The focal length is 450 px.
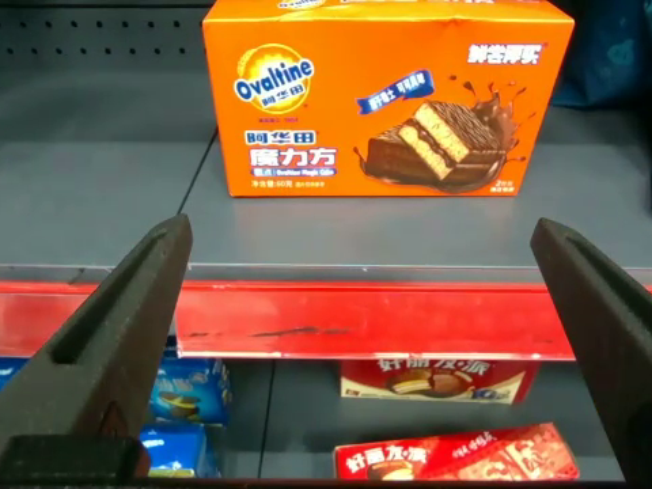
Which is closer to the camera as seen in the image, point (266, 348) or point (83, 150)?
point (266, 348)

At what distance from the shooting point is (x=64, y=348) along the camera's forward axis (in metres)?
0.078

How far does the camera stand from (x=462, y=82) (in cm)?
23.8

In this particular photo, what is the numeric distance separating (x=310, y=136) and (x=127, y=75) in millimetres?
280

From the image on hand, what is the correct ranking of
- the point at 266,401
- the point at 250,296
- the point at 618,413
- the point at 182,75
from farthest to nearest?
1. the point at 266,401
2. the point at 182,75
3. the point at 250,296
4. the point at 618,413

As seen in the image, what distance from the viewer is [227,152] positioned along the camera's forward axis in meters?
0.259

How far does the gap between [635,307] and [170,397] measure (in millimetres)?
539

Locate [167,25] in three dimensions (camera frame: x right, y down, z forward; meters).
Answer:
(-0.154, -0.214, 0.432)

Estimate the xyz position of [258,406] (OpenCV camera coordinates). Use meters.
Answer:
(-0.090, 0.219, 0.599)

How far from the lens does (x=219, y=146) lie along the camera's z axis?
0.322 m

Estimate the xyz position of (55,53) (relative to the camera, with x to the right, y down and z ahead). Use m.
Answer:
(-0.273, -0.192, 0.448)

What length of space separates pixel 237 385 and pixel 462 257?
475 millimetres

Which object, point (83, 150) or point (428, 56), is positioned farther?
point (83, 150)

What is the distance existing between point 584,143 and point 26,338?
0.391 m

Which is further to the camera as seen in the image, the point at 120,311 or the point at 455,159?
the point at 455,159

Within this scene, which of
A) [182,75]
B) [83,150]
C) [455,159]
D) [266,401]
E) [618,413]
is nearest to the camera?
[618,413]

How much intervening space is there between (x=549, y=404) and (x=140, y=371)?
64.9 centimetres

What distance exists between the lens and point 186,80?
421 mm

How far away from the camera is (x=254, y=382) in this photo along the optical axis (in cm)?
62.5

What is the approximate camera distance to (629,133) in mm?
346

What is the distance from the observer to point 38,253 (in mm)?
233

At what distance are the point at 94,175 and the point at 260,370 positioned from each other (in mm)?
416

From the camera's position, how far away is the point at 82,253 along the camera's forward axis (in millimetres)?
234
